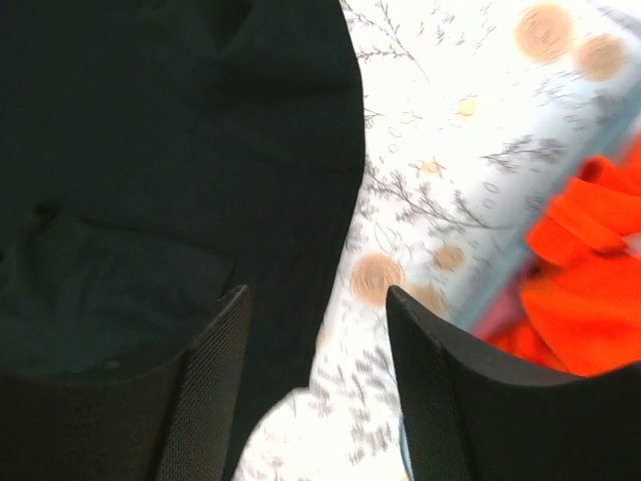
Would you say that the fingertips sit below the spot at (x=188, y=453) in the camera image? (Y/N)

N.

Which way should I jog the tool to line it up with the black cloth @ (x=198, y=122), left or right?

Going by the photo, left.

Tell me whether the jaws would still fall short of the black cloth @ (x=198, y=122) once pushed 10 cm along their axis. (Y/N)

Y.

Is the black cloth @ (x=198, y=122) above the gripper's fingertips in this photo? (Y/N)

Y.

